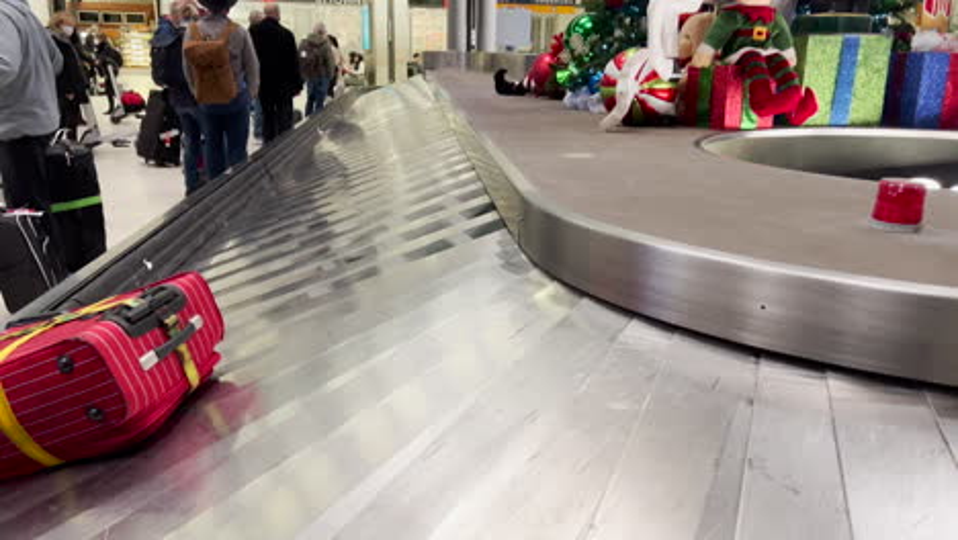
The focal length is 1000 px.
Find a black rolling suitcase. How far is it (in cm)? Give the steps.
Position in the image: (76, 203)
Edge pixels: (62, 133), (84, 264)
Size in pixels = sqrt((84 - 62)^2 + (264 - 133)^2) = 133 px
True size: about 61.7 cm
Depth = focal length * true size / size in pixels = 1000 * 61.7 / 133 = 463.9 cm
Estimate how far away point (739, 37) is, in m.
4.777
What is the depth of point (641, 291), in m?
2.858
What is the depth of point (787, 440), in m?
2.504
